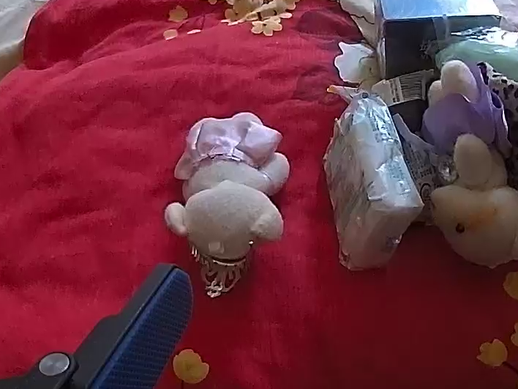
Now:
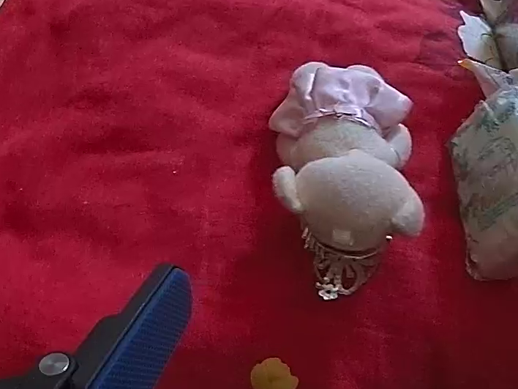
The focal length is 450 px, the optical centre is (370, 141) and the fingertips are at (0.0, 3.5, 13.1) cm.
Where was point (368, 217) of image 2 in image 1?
[230, 229]
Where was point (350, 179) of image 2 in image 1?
[214, 203]
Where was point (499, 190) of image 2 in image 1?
[348, 191]
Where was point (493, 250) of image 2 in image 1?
[353, 243]
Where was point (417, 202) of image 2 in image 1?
[274, 212]
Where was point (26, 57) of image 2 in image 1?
out of view
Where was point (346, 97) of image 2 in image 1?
[222, 141]
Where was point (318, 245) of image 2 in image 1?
[203, 257]
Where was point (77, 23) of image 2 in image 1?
[31, 124]
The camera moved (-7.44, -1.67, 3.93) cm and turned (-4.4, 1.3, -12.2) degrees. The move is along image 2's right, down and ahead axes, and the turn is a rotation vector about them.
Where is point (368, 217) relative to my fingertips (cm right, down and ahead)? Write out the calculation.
Match in image 1: (230, 229)
Lens distortion: small
Without the rotation = (230, 229) rotated by (4.4, -1.3, 12.2) degrees = (208, 162)
Shift in x = 208 - 368 = -160 px
Pixels from centre = 208 - 370 = -162 px
Depth = (focal length * move right - pixels from centre * move ahead) / shift = (450 * (-7.44) - (-162) * 3.93) / (-160) = (-3348 - (-636.66)) / (-160) = -2711.34 / (-160) = 16.9 cm
Right of the camera = (x - centre x) * depth / focal length = (368 - 370) * 16.9 / 450 = -0.1 cm
Down from the camera = (y - centre y) * depth / focal length = (217 - 141) * 16.9 / 450 = 2.9 cm
Offset = (right, down, depth) - fingertips = (-0.1, 2.9, 16.9) - (0.0, 3.5, 13.1) = (-0.1, -0.6, 3.8) cm
Is that point where the fingertips would close? no
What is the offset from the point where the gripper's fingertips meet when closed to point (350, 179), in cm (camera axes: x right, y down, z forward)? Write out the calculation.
Match in image 1: (214, 203)
Lens distortion: small
Without the rotation = (214, 203) rotated by (4.4, -1.3, 12.2) degrees = (197, 133)
Shift in x = 197 - 350 = -153 px
Pixels from centre = 197 - 370 = -173 px
Depth = (focal length * move right - pixels from centre * move ahead) / shift = (450 * (-7.44) - (-173) * 3.93) / (-153) = (-3348 - (-679.89)) / (-153) = -2668.11 / (-153) = 17.4 cm
Right of the camera = (x - centre x) * depth / focal length = (350 - 370) * 17.4 / 450 = -0.8 cm
Down from the camera = (y - centre y) * depth / focal length = (179 - 141) * 17.4 / 450 = 1.5 cm
Offset = (right, down, depth) - fingertips = (-0.8, 1.5, 17.4) - (0.0, 3.5, 13.1) = (-0.8, -2.0, 4.3) cm
Is that point where the fingertips would close? no
